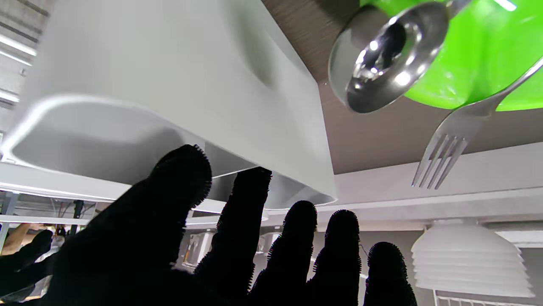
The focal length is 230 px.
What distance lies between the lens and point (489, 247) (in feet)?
0.873

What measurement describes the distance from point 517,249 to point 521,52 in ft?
0.890

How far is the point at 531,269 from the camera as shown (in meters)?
0.241

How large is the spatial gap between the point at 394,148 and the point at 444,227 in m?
0.120

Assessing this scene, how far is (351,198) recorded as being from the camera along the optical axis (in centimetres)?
39.8

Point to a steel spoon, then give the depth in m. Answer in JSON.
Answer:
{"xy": [378, 63], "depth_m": 0.071}

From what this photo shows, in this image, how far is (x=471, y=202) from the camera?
29.6 cm

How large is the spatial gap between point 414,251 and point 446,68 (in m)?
0.285

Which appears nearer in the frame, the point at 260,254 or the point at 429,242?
the point at 429,242

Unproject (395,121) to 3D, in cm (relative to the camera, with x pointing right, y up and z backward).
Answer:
(13.5, 4.2, -24.0)

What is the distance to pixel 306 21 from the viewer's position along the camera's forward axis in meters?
0.134

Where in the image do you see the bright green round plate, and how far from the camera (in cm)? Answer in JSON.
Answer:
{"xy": [480, 55], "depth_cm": 10.3}

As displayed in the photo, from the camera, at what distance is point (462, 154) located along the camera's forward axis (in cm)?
32.2

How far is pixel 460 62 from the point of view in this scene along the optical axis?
4.15 inches

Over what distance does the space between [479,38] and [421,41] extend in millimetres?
64

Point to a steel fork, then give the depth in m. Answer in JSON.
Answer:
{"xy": [446, 148], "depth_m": 0.133}

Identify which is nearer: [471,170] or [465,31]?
[465,31]

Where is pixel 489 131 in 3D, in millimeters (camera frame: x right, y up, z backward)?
(253, 34, -258)

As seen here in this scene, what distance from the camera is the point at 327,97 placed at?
8.07 inches

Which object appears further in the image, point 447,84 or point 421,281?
point 421,281
